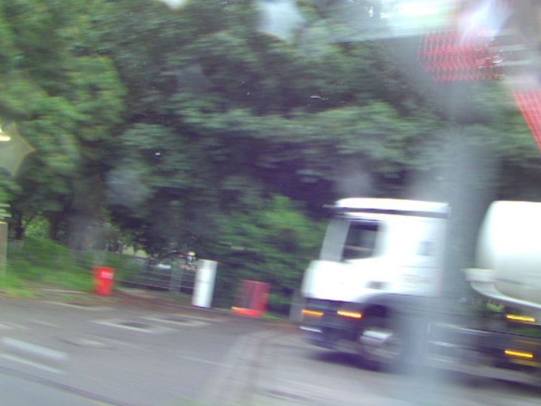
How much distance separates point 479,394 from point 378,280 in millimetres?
2574

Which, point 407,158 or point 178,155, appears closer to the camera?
point 178,155

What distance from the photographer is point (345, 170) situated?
19.8m

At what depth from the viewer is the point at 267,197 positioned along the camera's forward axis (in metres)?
21.4

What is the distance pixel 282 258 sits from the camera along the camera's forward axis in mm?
18525

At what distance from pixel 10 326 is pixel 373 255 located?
635 cm

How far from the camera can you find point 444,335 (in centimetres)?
489

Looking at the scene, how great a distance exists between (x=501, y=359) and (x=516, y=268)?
6.07 ft

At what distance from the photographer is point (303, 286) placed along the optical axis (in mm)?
18898

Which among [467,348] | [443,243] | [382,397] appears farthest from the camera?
[467,348]

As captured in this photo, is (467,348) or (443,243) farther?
(467,348)

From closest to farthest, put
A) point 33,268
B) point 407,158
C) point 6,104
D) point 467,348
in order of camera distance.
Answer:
1. point 467,348
2. point 6,104
3. point 33,268
4. point 407,158

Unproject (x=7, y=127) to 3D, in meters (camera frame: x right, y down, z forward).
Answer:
(-6.94, -1.88, 17.65)

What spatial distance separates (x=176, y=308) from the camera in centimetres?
1878

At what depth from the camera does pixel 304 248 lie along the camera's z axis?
18.6 metres

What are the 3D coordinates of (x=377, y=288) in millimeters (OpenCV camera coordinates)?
(1933, 1480, 11315)

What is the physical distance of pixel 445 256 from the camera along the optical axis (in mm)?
4986

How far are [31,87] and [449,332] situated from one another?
17.1 metres

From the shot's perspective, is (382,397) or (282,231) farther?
(282,231)

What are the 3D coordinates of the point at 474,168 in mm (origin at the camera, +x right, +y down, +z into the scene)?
(1653, -268, 5146)

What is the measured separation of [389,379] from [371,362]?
2.10ft

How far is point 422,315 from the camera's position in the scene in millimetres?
5016

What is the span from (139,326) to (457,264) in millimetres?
9312
